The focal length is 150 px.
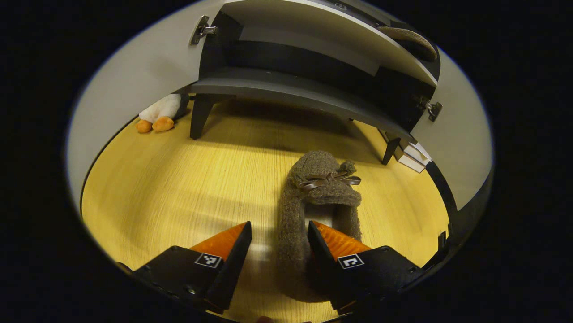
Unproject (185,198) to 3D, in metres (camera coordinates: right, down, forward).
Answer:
(-0.145, 0.058, 0.163)

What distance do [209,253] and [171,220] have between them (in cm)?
12.1

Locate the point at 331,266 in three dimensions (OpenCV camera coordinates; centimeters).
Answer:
(3.0, 7.5, 6.5)

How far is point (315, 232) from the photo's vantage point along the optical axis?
113 mm

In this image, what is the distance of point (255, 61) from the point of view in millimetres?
324

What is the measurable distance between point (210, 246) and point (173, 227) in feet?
0.35

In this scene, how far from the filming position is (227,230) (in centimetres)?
11.4

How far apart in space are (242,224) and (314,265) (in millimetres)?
84

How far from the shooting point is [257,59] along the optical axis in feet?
1.05

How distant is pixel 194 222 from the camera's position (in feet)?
0.48

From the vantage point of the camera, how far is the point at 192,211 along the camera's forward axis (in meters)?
0.15

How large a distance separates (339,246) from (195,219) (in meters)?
0.17

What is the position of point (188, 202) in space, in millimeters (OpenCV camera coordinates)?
(-137, 64, 161)

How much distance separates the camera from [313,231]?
4.65 inches

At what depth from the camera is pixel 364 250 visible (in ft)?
0.24

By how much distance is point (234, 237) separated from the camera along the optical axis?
0.10 meters
